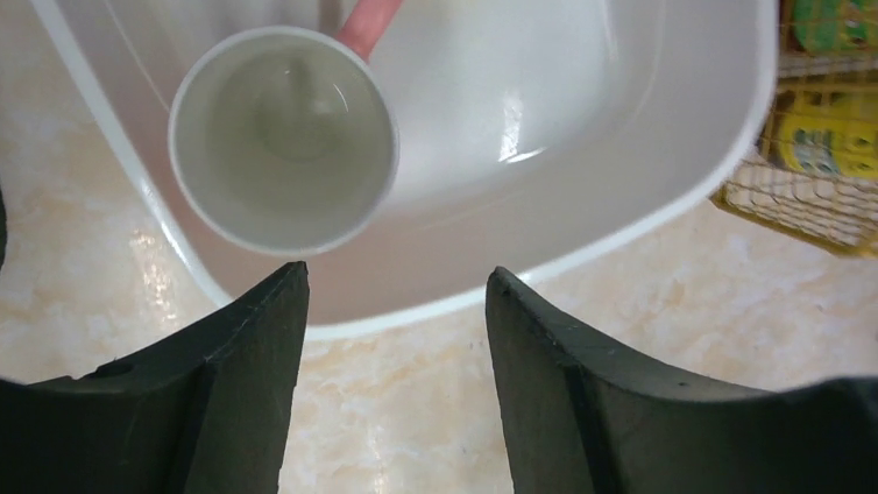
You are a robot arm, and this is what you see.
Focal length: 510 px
How far left/right must the TCP travel to sit in line with the pink mug?
5.9 centimeters to the left.
Along the approach direction, how far is the pink mug past the fingertips?
12.6 centimeters.
In this image, is the white basin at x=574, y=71 less than 48 centimeters from the tips of the fingers? Yes or no?
Yes.
